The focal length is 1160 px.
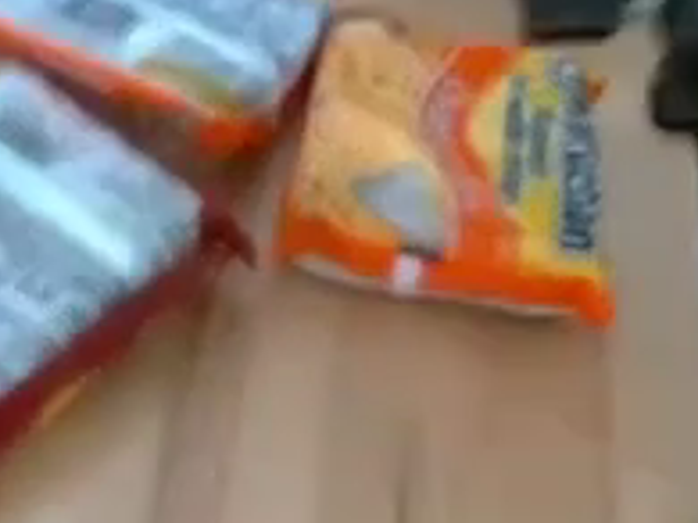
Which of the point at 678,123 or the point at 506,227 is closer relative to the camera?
the point at 506,227

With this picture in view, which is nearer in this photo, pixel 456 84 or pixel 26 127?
pixel 26 127

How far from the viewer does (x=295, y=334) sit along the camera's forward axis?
36.8 cm

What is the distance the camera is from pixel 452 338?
37.8cm

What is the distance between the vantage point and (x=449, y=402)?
0.360 meters

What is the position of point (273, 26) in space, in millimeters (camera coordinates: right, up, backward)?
(-25, 80, -422)

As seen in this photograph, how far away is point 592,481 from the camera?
1.142ft

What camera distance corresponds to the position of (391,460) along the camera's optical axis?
34.1 centimetres

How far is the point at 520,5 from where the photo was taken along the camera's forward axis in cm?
30.5

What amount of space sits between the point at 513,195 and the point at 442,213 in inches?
1.10

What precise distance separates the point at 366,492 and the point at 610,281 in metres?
0.132

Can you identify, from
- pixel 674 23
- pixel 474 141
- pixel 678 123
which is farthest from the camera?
pixel 678 123

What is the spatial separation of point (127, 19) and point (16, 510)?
6.79 inches

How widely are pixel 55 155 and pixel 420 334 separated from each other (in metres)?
0.123

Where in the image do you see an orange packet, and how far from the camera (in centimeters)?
[445,173], 38.3 centimeters

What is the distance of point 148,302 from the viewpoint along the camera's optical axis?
335 millimetres

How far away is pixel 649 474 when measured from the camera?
35.3 cm

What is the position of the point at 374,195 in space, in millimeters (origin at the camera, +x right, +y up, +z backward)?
(9, 20, -373)
